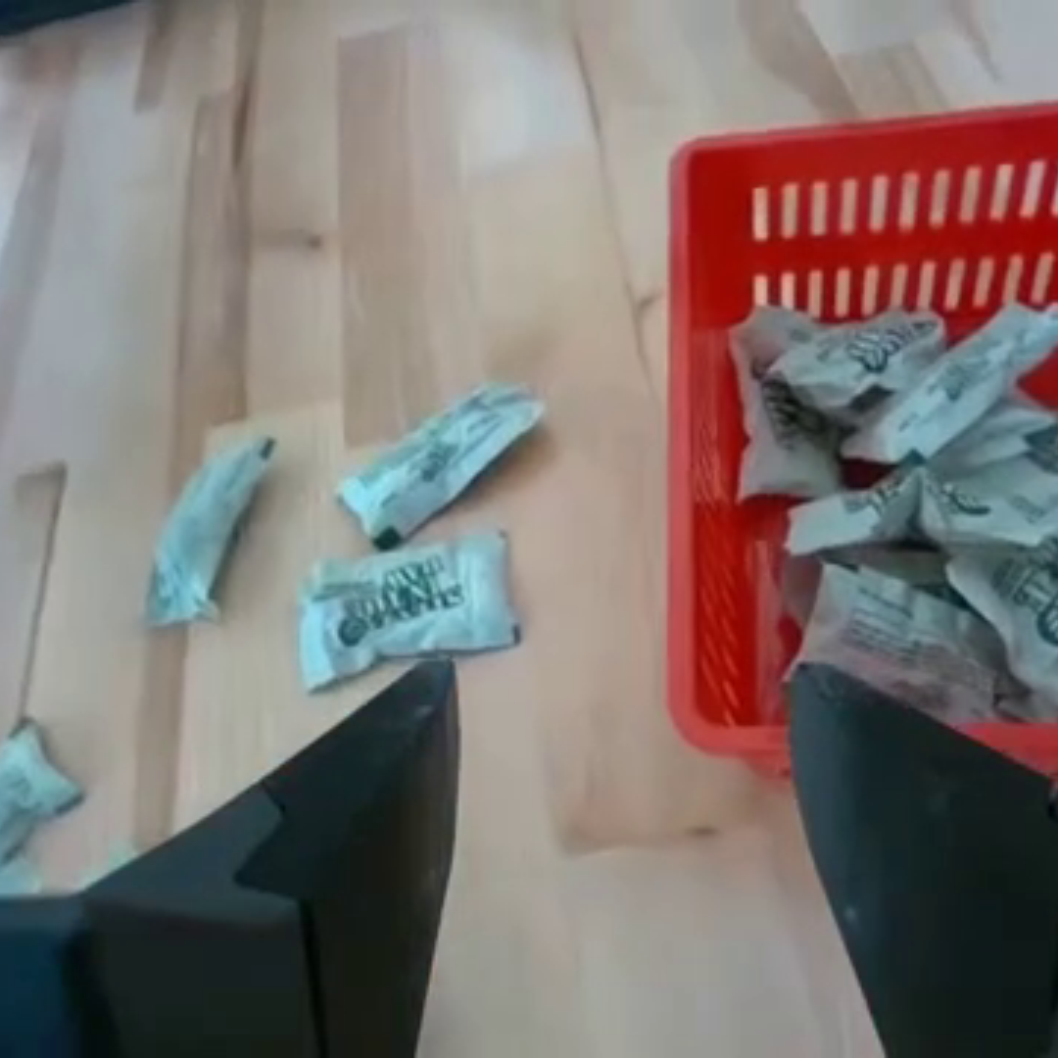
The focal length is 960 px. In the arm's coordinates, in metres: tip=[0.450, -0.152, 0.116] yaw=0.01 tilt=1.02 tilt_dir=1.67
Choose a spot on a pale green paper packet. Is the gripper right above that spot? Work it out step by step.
Pale green paper packet: at (216, 498)
Spot straight below the gripper: (660, 941)
Error right in the image ~ -0.109 m
Error up in the image ~ 0.110 m
Image right, in the arm's axes = (cos(yaw), sin(yaw)) = (cos(0.01), sin(0.01)) = (1.000, 0.010)
Image up, in the arm's axes = (-sin(yaw), cos(yaw)) = (-0.010, 1.000)
Move = error right * image right + error up * image up = -0.109 * (1.000, 0.010) + 0.110 * (-0.010, 1.000) = (-0.110, 0.109) m
Target = tip + move = (0.450, -0.152) + (-0.110, 0.109) = (0.340, -0.043) m
Length of the move = sqrt((-0.110)**2 + 0.109**2) = 0.155 m
Lined up (within 0.02 m)? 0.155 >= 0.02, so no
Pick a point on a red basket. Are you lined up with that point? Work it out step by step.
Red basket: at (1033, 204)
Spot straight below the gripper: (660, 941)
Error right in the image ~ 0.102 m
Error up in the image ~ 0.150 m
Image right, in the arm's axes = (cos(yaw), sin(yaw)) = (cos(0.01), sin(0.01)) = (1.000, 0.010)
Image up, in the arm's axes = (-sin(yaw), cos(yaw)) = (-0.010, 1.000)
Move = error right * image right + error up * image up = 0.102 * (1.000, 0.010) + 0.150 * (-0.010, 1.000) = (0.100, 0.151) m
Target = tip + move = (0.450, -0.152) + (0.100, 0.151) = (0.550, -0.001) m
Length of the move = sqrt(0.100**2 + 0.151**2) = 0.181 m
Lined up (within 0.02 m)? 0.181 >= 0.02, so no
